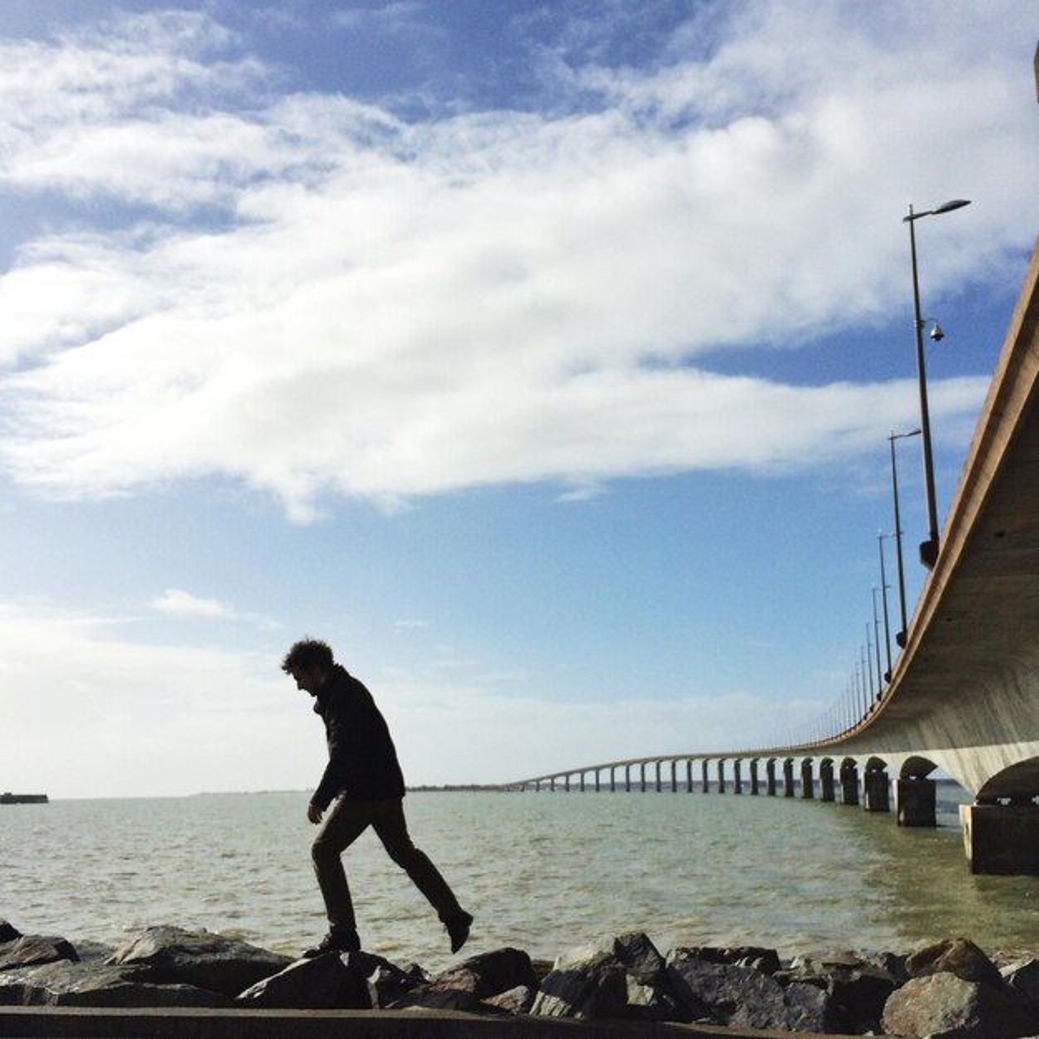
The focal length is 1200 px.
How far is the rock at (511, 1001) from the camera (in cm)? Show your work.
Endpoints: (492, 1007), (535, 989)
Physical size ~ 27.3 cm
Size in pixels = sqrt((535 - 492)**2 + (1007 - 989)**2) = 47 px
Distance from the camera = focal length * physical size / size in pixels = 1200 * 27.3 / 47 = 697.0 cm
